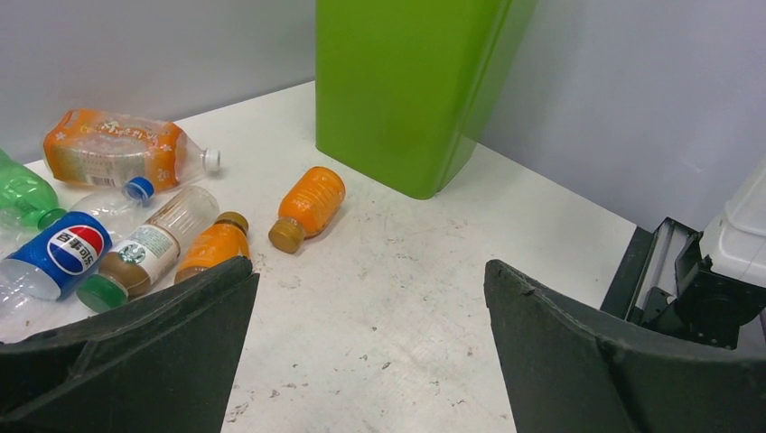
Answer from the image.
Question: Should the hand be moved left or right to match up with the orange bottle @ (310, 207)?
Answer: left

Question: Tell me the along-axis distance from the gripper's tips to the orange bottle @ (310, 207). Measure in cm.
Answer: 23.8 centimetres

